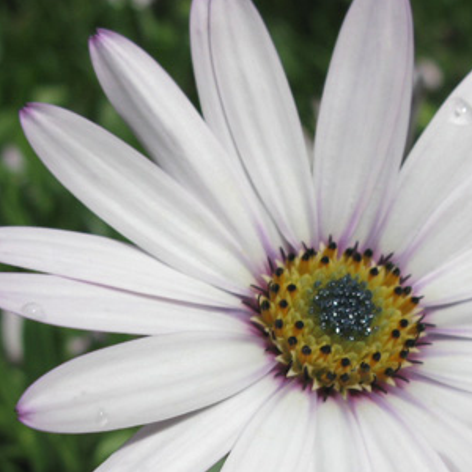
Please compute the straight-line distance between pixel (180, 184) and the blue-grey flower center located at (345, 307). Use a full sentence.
From pixel (180, 184) to the blue-grey flower center located at (345, 307) it is 1.9 cm.
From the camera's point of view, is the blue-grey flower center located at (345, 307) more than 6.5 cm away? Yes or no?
Yes.
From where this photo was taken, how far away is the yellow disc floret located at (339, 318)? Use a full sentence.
Relative to the camera, the yellow disc floret located at (339, 318) sits at a depth of 12.9 cm.
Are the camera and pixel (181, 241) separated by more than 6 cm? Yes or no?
Yes.
